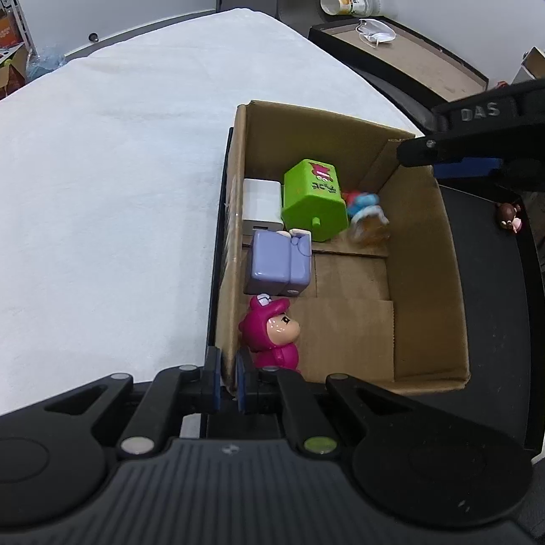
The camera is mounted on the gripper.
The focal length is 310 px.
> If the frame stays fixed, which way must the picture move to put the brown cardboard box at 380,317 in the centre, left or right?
left
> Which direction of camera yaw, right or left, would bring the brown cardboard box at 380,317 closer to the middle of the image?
right
